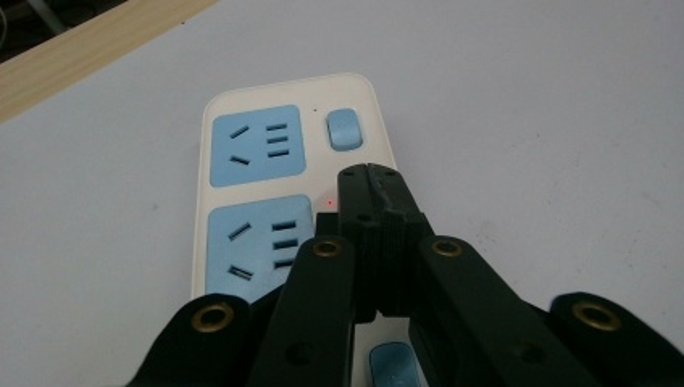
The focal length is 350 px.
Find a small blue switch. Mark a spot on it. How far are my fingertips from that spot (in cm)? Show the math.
Where the fingertips would meet: pixel (373, 199), depth ~ 11.2 cm
Small blue switch: pixel (344, 131), depth ~ 12.9 cm
Ahead = object depth - fingertip depth = 12.9 - 11.2 = 1.7 cm
Right of the fingertips ~ -0.9 cm
Down from the fingertips ~ -2.5 cm
Total distance = sqrt(ahead**2 + right**2 + down**2) = sqrt(1.7**2 + (-0.9)**2 + (-2.5)**2) = 3.2 cm
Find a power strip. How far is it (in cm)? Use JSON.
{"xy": [244, 136], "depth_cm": 13.3}
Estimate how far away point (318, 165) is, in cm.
12.4
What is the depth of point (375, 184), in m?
0.093
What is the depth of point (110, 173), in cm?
16.5
